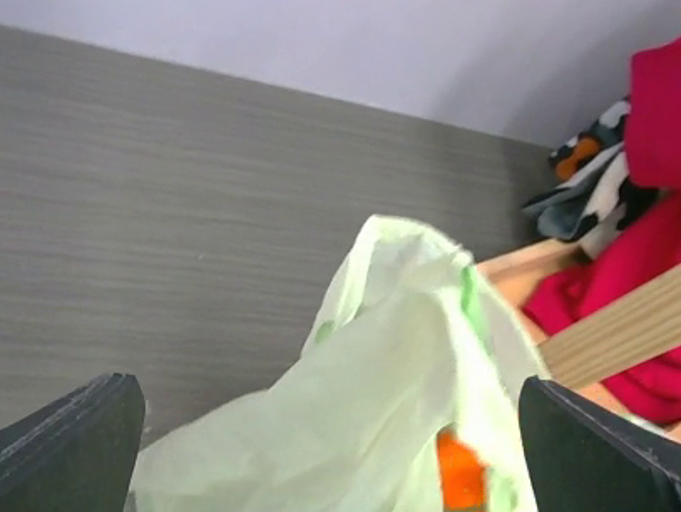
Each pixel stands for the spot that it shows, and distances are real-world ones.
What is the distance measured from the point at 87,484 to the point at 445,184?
0.660 m

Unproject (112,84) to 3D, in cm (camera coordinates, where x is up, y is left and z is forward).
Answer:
(16.3, 21.8, 64.4)

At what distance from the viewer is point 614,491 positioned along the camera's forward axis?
0.316 feet

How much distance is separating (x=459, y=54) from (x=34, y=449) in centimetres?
67.9

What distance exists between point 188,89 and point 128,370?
1.011 feet

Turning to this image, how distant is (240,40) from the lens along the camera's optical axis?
2.206 feet

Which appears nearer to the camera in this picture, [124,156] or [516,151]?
[124,156]

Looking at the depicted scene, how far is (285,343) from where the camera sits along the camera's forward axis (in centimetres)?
56.6

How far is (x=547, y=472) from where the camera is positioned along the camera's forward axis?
0.414 ft

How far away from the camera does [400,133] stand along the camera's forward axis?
0.759 meters

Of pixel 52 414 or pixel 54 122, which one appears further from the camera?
pixel 54 122

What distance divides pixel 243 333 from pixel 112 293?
0.111 metres

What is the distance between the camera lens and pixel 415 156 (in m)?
0.749

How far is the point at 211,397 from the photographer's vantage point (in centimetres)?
51.7

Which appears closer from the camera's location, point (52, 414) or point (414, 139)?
point (52, 414)

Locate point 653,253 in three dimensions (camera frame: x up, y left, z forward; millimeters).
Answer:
(2, -306, 639)

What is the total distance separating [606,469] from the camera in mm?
100

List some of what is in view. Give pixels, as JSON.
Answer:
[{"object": "orange fruit", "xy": [462, 491]}]
